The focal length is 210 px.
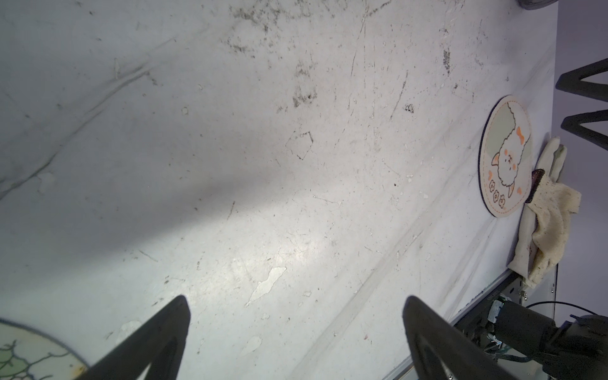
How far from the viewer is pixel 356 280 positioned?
213mm

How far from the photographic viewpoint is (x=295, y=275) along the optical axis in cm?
18.1

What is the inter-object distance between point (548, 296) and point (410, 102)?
1.943ft

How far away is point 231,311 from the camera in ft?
0.518

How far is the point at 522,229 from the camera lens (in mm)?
376

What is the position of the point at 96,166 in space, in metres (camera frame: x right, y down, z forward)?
(-0.112, -0.011, 0.117)

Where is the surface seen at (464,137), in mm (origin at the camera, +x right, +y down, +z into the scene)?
(215, -61, 279)

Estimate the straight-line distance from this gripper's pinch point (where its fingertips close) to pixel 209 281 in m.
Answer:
0.084

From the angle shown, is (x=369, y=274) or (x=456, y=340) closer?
(x=456, y=340)

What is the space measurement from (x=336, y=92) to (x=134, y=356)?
0.190m

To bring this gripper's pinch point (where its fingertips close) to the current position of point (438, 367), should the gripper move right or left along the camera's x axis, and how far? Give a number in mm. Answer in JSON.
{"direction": "right", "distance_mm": 53}

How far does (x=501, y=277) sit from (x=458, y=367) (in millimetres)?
430

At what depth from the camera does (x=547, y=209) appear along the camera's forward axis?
383mm

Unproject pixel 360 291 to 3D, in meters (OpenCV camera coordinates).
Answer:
(0.060, 0.099, 0.216)

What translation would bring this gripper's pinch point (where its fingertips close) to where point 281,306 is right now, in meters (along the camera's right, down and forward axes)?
(-0.016, 0.042, 0.082)

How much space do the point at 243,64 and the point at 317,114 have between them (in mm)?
65

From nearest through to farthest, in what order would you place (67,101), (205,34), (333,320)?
(67,101) → (205,34) → (333,320)

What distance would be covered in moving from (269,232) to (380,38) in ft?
0.641

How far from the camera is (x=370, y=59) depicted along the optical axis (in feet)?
0.648

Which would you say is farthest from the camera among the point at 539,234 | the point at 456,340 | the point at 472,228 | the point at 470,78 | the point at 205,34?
the point at 539,234

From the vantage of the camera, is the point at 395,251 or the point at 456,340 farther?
the point at 395,251

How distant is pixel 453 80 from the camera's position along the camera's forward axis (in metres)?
0.258

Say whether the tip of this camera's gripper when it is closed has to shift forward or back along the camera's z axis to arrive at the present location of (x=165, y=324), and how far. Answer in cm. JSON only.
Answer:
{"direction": "back", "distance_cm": 2.2}

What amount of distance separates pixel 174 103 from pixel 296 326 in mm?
186

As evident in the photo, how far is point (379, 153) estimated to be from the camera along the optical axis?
0.698ft

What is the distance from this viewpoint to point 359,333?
221 millimetres
